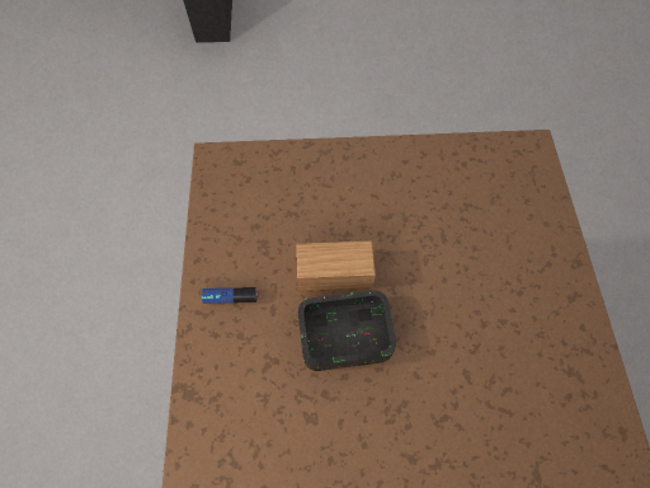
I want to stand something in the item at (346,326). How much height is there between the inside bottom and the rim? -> 2 cm
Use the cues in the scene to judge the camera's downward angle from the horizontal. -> 64 degrees
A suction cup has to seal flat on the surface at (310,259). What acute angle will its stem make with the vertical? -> 0 degrees
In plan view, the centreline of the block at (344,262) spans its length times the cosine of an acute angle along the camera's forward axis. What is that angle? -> 88 degrees
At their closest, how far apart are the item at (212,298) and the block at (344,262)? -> 5 cm
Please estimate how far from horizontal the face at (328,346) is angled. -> 0 degrees
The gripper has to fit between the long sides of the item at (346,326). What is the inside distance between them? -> 7 cm
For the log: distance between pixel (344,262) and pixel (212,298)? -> 16 cm
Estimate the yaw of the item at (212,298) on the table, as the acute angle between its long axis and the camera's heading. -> 89 degrees
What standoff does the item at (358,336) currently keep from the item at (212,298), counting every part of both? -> 5 cm
